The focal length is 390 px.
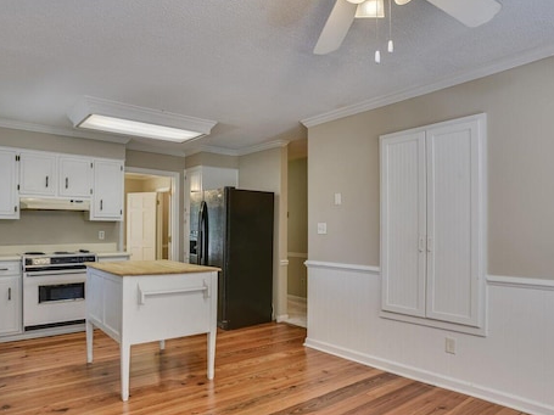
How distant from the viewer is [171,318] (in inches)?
114

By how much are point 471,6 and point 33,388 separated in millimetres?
3584

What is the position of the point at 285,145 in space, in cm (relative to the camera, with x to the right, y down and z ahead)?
(11, -81, 526)

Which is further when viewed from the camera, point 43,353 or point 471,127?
point 43,353

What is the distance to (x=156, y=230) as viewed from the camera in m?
6.48

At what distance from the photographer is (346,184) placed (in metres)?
3.89

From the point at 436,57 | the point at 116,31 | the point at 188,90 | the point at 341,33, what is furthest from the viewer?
the point at 188,90

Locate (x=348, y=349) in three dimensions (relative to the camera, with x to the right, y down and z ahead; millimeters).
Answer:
(680, 1357, 3700)

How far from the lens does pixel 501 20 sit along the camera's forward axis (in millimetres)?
2362

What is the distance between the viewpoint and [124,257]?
4.68 m

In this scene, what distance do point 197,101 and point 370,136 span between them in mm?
1637

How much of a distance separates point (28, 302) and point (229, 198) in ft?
8.05

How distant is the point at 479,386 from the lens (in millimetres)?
2852

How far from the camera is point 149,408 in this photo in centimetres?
254

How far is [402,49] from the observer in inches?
106

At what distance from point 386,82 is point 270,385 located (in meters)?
2.57

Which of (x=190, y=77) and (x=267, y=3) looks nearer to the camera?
(x=267, y=3)

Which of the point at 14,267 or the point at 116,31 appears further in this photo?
the point at 14,267

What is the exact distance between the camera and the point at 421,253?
320cm

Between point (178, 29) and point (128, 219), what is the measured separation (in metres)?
5.11

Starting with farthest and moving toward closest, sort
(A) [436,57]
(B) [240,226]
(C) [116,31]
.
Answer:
(B) [240,226] > (A) [436,57] > (C) [116,31]

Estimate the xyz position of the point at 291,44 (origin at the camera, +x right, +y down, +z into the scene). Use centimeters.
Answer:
(9, -104, 259)

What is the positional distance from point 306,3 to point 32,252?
13.5 feet
